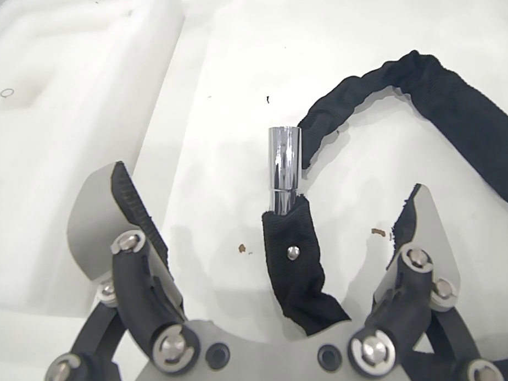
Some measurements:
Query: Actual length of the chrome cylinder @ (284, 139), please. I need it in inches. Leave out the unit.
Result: 1.8
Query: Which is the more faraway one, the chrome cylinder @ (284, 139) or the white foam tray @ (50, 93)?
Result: white foam tray
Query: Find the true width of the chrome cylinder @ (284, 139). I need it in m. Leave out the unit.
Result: 0.017
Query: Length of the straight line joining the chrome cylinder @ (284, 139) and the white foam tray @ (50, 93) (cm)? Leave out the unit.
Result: 19.6
